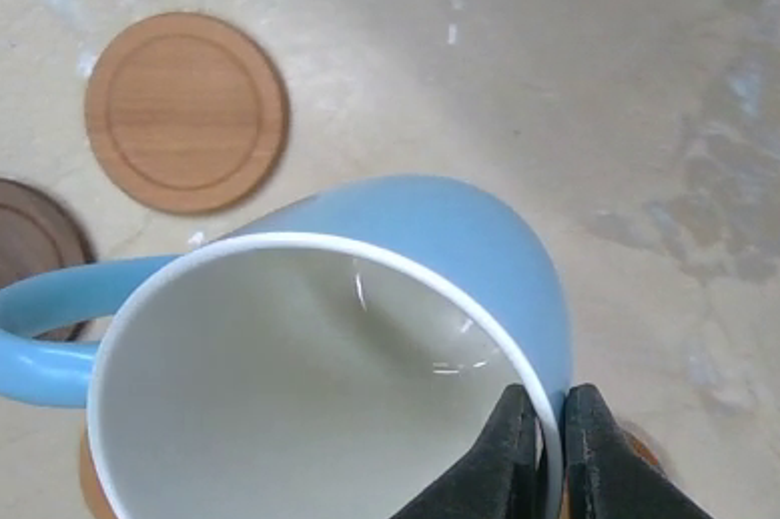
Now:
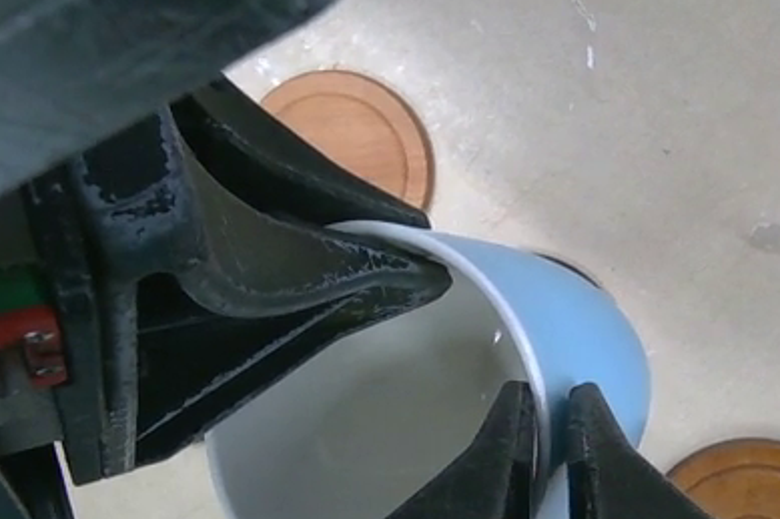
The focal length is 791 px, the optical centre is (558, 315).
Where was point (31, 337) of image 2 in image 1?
moved
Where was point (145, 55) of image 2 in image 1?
moved
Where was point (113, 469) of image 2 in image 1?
moved
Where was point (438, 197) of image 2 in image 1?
[291, 150]
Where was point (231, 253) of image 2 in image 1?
moved
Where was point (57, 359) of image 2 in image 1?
moved
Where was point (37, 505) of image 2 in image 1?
moved
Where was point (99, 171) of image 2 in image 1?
moved
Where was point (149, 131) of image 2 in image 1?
moved
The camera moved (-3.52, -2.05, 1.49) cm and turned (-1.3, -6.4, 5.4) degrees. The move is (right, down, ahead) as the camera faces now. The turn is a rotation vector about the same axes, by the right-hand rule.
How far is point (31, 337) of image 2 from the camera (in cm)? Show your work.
In image 1: it moved, so can't triangulate
Depth ~ 7.4 cm
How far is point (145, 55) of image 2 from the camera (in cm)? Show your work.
In image 1: it moved, so can't triangulate
Depth ~ 5.2 cm
